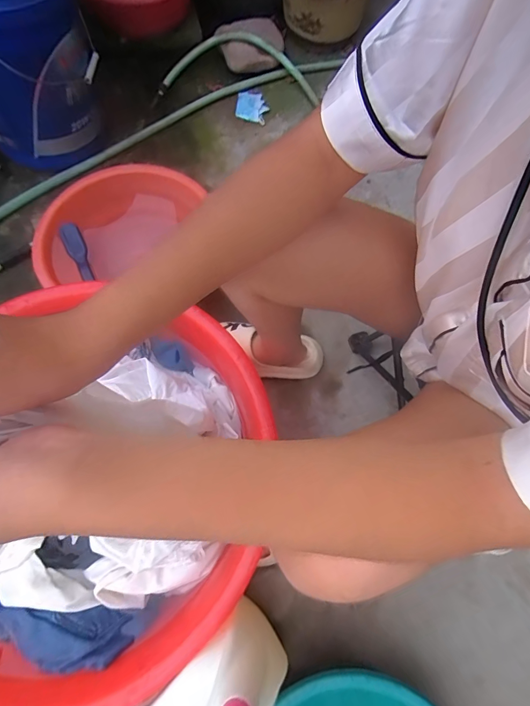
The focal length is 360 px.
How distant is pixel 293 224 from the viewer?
27.2 cm

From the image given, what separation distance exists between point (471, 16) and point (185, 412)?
488 millimetres

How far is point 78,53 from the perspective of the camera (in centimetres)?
74.5

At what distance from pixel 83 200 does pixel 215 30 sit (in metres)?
0.665

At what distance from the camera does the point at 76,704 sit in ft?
1.477

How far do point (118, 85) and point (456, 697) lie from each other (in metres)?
1.525

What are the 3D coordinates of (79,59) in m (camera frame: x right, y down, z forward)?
(-0.386, -0.613, 0.740)

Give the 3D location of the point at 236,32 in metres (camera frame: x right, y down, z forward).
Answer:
(-0.080, -0.896, 0.980)

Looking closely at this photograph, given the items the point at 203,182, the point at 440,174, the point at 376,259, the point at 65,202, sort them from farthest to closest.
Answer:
the point at 203,182 → the point at 65,202 → the point at 376,259 → the point at 440,174

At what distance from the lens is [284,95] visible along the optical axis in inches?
38.68

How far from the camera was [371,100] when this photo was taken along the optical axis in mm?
221

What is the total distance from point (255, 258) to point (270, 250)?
1.5 centimetres

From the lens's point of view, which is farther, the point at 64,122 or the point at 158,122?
the point at 158,122

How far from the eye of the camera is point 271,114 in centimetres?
97.3

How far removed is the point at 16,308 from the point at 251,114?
0.778m

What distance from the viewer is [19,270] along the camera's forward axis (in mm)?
817

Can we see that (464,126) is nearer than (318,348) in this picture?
Yes

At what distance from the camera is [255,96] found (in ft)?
3.221

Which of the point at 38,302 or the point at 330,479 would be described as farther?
the point at 38,302

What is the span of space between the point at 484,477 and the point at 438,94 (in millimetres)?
220

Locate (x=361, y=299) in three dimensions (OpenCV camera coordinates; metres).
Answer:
(0.108, -0.060, 0.398)

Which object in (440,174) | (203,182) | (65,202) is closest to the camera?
(440,174)

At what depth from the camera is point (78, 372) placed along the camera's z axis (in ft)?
0.600
